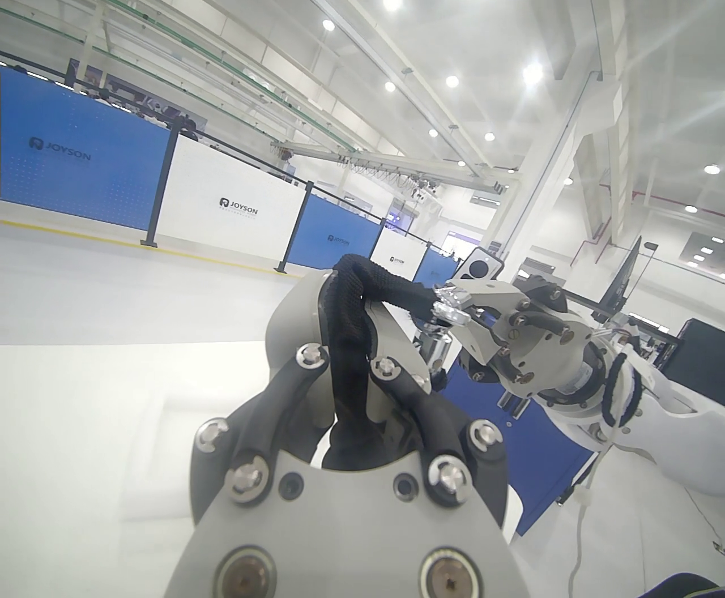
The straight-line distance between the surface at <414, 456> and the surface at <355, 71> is 6.41 metres.
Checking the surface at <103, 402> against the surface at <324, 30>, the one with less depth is the surface at <103, 402>.
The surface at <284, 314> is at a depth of 0.11 metres.
